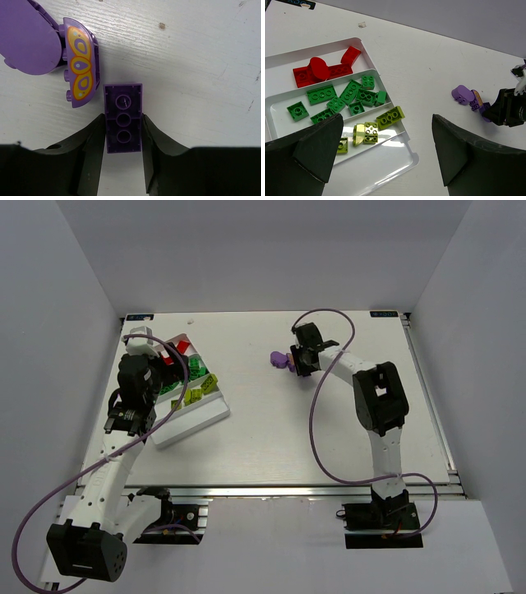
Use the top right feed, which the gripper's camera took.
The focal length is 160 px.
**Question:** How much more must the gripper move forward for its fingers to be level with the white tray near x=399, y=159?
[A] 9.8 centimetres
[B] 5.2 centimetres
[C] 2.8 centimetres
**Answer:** B

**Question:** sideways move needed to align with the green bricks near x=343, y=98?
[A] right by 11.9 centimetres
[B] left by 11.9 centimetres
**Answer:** B

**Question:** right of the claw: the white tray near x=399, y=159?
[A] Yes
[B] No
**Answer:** A

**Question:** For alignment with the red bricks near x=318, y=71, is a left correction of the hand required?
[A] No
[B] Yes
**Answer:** B

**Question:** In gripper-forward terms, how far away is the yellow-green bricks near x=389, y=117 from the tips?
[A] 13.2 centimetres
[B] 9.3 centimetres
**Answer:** A

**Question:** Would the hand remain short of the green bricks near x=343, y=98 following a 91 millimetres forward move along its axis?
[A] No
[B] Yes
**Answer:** B

